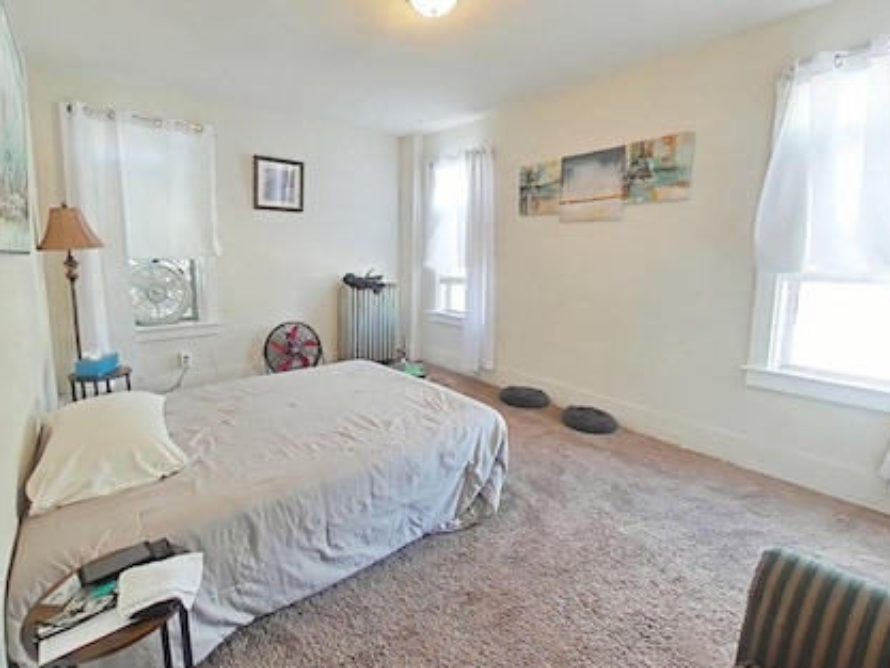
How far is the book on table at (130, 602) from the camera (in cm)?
99.5
